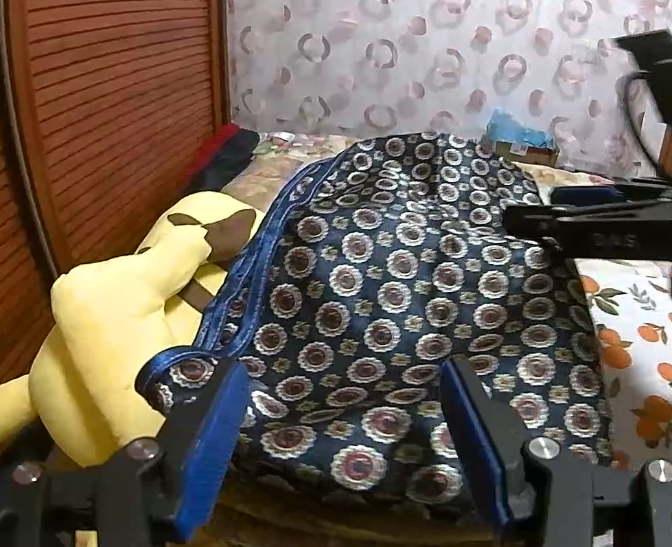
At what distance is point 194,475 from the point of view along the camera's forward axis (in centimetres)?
7.2

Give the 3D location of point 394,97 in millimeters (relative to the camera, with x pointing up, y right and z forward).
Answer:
(831, 274, 1857)

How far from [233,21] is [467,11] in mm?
1114

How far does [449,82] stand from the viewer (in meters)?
1.784

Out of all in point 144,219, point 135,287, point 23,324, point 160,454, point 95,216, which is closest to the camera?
point 160,454

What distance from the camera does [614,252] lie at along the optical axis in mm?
165

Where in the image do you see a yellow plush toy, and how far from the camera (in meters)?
(110, 329), 0.301 meters

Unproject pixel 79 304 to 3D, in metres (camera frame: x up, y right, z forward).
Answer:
(-0.028, -0.212, 0.302)

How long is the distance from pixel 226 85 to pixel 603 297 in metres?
1.091

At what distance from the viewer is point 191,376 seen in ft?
0.452

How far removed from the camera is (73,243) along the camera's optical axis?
1.923ft

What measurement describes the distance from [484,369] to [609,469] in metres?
0.096

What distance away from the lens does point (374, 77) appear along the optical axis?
5.976 feet

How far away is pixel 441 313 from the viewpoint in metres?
0.192

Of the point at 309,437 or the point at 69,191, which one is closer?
the point at 309,437

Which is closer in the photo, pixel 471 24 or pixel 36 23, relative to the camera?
pixel 36 23

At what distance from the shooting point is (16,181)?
1.512 ft

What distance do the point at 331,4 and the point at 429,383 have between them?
1961 mm
